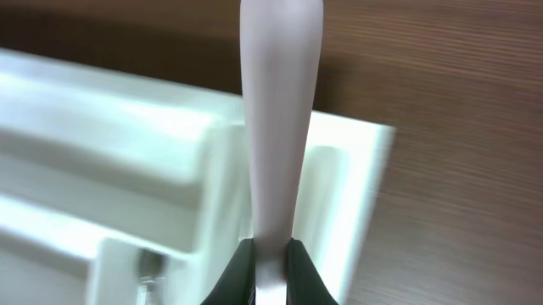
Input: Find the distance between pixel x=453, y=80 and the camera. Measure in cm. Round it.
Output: Roughly 19 cm from the viewpoint.
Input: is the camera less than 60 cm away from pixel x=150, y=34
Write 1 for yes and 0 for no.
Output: 1
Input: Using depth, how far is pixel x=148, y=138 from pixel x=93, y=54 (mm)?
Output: Roughly 91 mm.
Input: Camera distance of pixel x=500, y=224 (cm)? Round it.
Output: Around 19 cm.
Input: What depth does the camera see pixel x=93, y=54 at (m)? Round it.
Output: Close to 0.24 m.
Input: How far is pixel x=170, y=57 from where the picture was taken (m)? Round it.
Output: Looks like 0.23 m.
